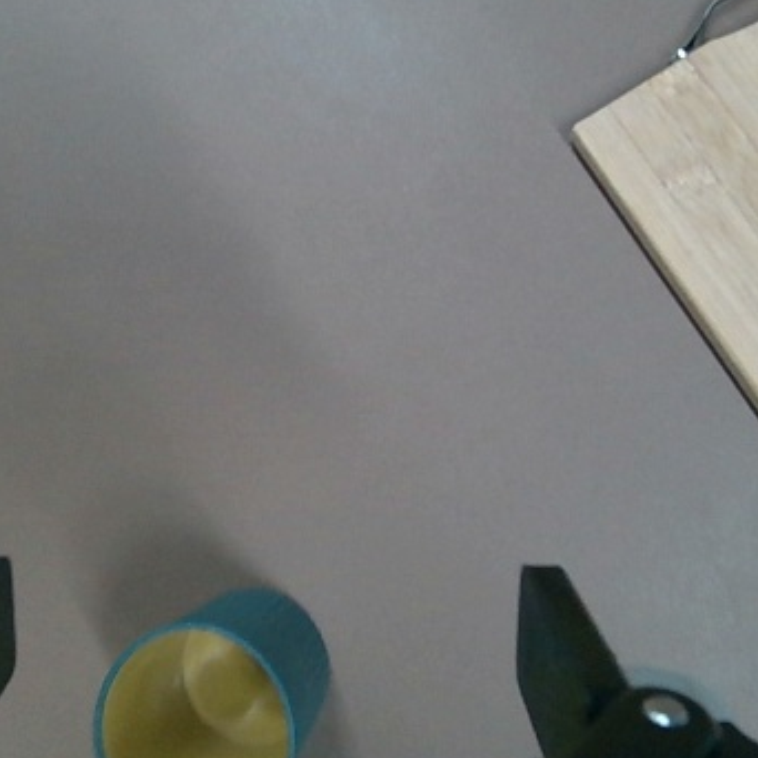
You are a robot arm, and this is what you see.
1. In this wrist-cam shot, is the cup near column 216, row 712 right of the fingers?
No.
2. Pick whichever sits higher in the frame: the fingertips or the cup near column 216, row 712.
The fingertips.
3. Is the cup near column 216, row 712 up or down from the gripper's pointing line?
Down.
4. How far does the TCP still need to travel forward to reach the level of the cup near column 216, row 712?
About 0.242 metres.
